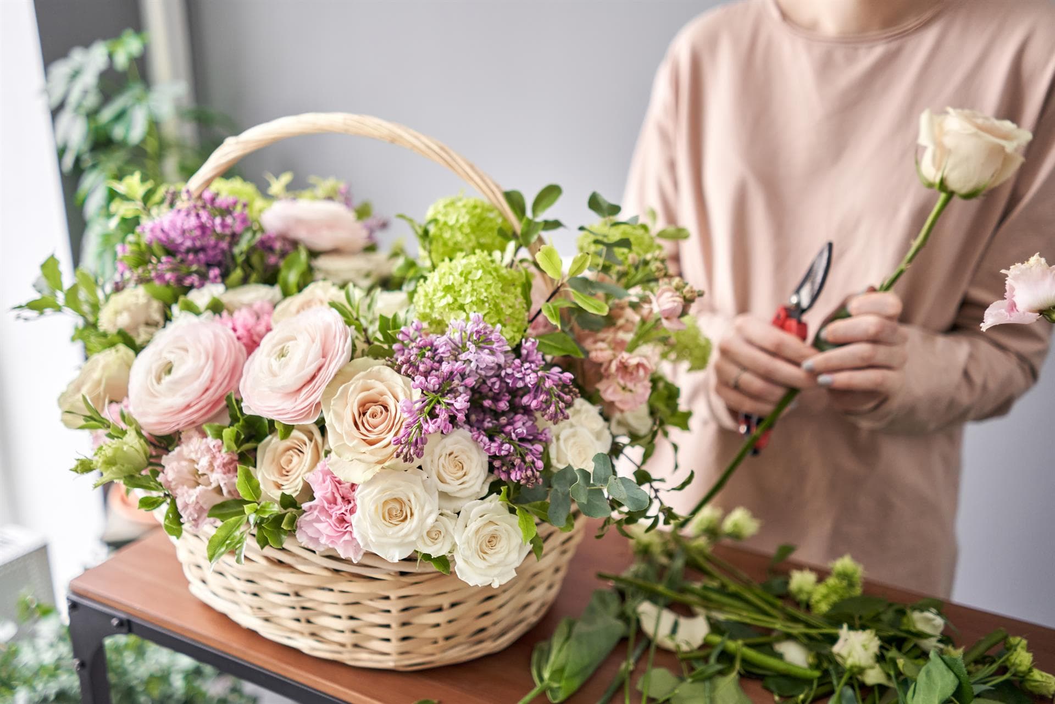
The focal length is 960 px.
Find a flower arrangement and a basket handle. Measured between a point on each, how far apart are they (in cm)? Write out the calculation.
Flower arrangement: at (376, 370), depth ≈ 62.7 cm
Basket handle: at (357, 129), depth ≈ 73.0 cm
Gap across the image ≈ 18.4 cm
Depth gap = 73.0 - 62.7 = 10.3 cm
Total distance = sqrt(gap across the image^2 + depth gap^2) = sqrt(18.4^2 + 10.3^2) = 21.1 cm
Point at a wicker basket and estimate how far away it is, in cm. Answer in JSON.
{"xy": [370, 586], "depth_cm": 64.9}
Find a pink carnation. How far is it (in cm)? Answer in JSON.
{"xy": [199, 476], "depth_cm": 65.8}
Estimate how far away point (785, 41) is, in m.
0.969
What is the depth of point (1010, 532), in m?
1.151
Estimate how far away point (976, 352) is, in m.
0.907
